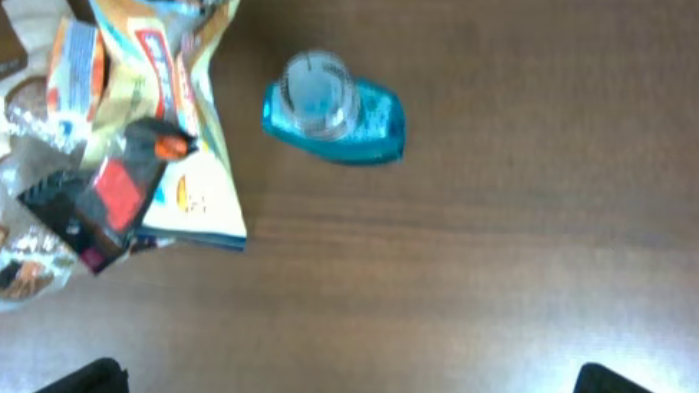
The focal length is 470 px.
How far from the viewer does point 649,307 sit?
34.4 centimetres

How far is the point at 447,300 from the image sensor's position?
36.0 centimetres

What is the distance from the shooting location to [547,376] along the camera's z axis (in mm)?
353

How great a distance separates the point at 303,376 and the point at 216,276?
10.9 centimetres

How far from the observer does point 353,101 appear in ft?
0.635

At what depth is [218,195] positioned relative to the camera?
0.344 metres

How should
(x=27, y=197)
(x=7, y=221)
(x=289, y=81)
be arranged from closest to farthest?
(x=289, y=81) → (x=27, y=197) → (x=7, y=221)

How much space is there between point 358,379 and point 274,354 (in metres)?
0.070

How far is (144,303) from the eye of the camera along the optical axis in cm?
38.6

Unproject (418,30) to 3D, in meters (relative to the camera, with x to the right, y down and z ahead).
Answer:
(0.052, -0.125, 0.358)

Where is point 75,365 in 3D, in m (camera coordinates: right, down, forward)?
(-0.238, 0.146, 0.394)

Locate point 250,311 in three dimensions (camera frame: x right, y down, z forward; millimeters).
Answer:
(-81, 95, 377)

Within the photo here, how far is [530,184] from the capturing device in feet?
1.153

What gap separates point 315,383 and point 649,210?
28.9 cm

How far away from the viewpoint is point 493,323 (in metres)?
0.356

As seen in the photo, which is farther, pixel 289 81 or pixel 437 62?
pixel 437 62

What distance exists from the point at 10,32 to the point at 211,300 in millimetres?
263

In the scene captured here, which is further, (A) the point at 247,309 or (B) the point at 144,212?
(A) the point at 247,309

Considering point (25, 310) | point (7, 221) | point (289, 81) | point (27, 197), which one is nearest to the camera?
point (289, 81)

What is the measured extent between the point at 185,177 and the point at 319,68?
18.2 cm

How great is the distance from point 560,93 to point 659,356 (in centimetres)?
21.1

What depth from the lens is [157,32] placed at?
1.000 ft

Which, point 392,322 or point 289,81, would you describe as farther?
point 392,322
